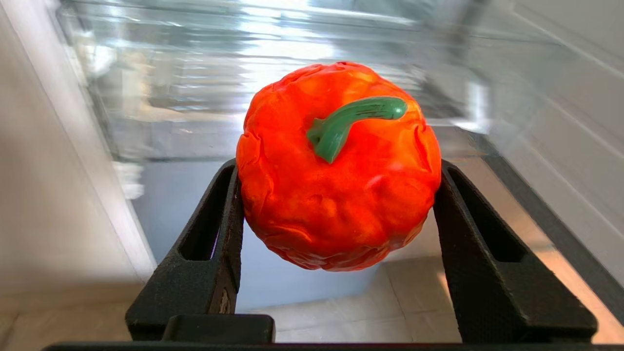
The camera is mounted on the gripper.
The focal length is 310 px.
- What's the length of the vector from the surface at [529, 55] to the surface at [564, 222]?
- Around 186 millimeters
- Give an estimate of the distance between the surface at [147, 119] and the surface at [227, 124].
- Around 118 millimeters
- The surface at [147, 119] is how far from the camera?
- Around 473 millimeters
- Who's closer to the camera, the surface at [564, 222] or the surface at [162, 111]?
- The surface at [564, 222]
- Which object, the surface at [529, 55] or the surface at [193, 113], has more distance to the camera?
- The surface at [193, 113]
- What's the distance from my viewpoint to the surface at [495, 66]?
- Around 352 millimeters
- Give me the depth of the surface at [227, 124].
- Around 500 millimeters
